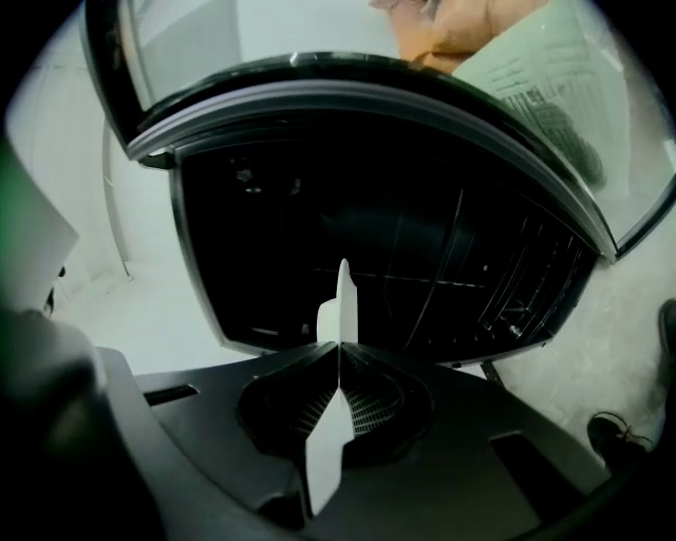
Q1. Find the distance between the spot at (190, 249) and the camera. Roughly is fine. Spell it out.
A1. Nineteen centimetres.

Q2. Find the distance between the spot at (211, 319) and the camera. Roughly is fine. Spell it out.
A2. Twenty-six centimetres.

